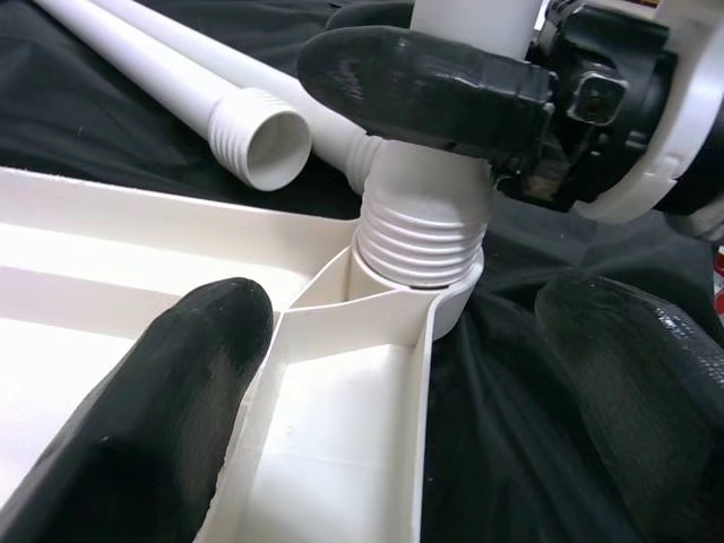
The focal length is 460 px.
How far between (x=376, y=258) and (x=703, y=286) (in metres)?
0.175

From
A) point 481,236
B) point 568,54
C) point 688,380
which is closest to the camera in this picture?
point 688,380

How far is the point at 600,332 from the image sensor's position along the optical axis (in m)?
0.078

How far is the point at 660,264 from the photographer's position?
233 mm

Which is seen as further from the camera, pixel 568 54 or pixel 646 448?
pixel 568 54

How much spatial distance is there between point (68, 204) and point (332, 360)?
0.421 ft

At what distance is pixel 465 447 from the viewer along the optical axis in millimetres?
149

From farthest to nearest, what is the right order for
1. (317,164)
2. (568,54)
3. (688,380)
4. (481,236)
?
(317,164)
(481,236)
(568,54)
(688,380)

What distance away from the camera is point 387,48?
10.1cm

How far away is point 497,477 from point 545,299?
2.96 inches

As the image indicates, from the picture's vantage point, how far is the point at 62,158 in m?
0.217

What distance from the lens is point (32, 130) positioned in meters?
0.229

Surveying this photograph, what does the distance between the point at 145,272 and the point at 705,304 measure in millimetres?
251

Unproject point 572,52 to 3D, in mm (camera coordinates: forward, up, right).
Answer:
(111, 52, 50)

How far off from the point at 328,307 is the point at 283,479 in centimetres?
5.4

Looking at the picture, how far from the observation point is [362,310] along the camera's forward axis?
15.5 cm

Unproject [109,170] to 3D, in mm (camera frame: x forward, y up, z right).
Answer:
(216, 47, -122)

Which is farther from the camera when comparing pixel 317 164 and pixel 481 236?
pixel 317 164

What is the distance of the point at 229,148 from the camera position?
216 millimetres

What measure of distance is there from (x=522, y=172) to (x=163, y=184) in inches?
6.55

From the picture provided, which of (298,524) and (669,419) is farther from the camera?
(298,524)

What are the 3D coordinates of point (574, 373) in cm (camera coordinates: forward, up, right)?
(8.3, -1.9, 3.7)

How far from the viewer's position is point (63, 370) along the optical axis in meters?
0.154
